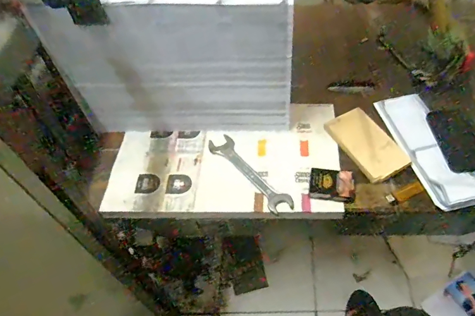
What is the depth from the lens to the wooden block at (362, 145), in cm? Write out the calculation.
Edges: (340, 115), (394, 175)
Real size across the view ≈ 18.3 cm
Size in pixels = √((394 - 340)² + (175 - 115)²) = 81 px
Focal length ≈ 370 px
Depth = focal length × real size / size in pixels = 370 × 18.3 / 81 = 83.6 cm
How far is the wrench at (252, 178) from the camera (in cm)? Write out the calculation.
Edges: (224, 141), (293, 210)
Real size across the view ≈ 21.1 cm
Size in pixels = √((293 - 224)² + (210 - 141)²) = 98 px
Depth = focal length × real size / size in pixels = 370 × 21.1 / 98 = 79.7 cm
